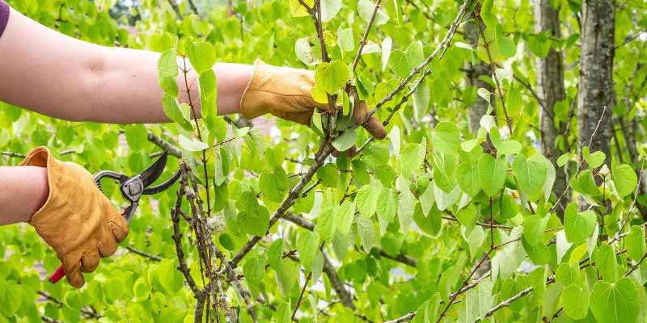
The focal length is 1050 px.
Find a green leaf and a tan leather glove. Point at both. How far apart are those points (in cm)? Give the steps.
Green leaf: pixel (405, 205), depth ≈ 128.1 cm
Tan leather glove: pixel (292, 97), depth ≈ 135.3 cm
Offset across the image ≈ 19.6 cm
Depth offset = 135.3 - 128.1 = 7.2 cm
Straight-line distance = √(offset across the image² + depth offset²) = √(19.6² + 7.2²) = 20.9 cm
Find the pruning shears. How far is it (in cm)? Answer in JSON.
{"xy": [131, 192], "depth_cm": 141.4}
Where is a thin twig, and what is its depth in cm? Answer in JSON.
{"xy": [495, 74], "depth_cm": 141.7}
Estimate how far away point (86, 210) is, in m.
1.345
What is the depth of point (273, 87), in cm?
136.1
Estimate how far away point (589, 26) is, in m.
1.968
